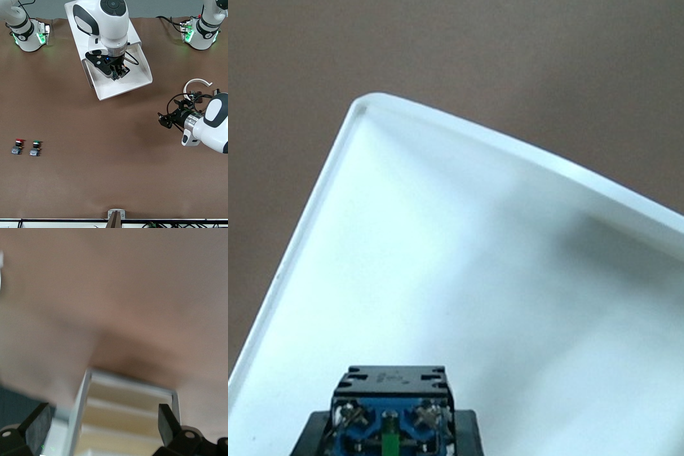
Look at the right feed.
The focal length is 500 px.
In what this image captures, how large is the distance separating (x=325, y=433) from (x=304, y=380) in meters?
0.226

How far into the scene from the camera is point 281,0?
405 millimetres

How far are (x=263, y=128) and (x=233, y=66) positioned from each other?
5.5 cm

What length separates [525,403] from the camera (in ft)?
1.220

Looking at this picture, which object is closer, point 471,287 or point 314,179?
point 471,287

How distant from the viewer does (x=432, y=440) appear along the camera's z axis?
0.139 meters

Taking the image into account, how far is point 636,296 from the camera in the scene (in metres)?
0.368

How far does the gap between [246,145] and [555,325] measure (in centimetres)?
28.8

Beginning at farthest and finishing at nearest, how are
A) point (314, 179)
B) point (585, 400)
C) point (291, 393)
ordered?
point (314, 179) → point (585, 400) → point (291, 393)

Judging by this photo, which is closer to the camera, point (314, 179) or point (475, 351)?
point (475, 351)

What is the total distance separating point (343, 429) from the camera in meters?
0.139

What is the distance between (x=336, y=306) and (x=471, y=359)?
10.7 cm

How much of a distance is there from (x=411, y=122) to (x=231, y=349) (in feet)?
0.820

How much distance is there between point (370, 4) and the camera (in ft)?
1.344

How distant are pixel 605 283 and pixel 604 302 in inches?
0.57

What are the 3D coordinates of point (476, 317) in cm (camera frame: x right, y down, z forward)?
(1.5, 6.7, 37.3)

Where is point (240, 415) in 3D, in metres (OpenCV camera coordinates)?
(-0.152, 0.132, 0.335)

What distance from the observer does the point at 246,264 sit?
414mm

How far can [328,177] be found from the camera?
0.350 meters

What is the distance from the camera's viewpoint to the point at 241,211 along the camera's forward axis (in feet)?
1.349

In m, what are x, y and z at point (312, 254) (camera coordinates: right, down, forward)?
(-0.104, 0.019, 0.356)

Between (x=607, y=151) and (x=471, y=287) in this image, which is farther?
(x=607, y=151)

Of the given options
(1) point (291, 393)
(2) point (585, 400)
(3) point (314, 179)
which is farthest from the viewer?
(3) point (314, 179)
